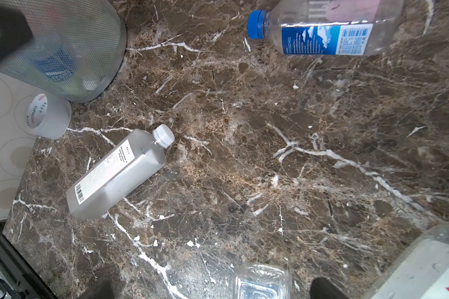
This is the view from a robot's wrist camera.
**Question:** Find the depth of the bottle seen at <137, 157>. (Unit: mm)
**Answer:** 295 mm.

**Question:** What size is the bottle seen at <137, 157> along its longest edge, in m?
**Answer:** 0.205 m.

